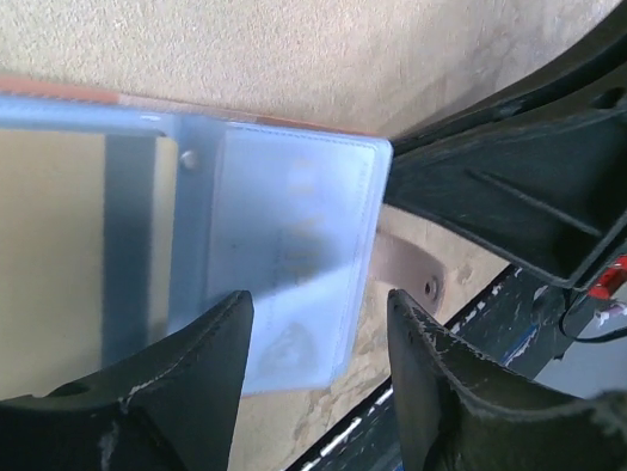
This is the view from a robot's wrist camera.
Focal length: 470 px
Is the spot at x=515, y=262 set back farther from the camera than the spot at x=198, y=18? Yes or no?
Yes.

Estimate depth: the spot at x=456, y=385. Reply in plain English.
0.072 metres.

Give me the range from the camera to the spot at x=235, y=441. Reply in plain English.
Roughly 0.193 metres from the viewpoint.

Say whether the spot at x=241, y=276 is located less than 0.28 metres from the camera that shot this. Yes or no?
Yes.

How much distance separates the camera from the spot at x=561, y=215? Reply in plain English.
The spot at x=561, y=215 sits about 0.150 metres away.

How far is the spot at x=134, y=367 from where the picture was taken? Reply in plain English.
Around 0.087 metres.

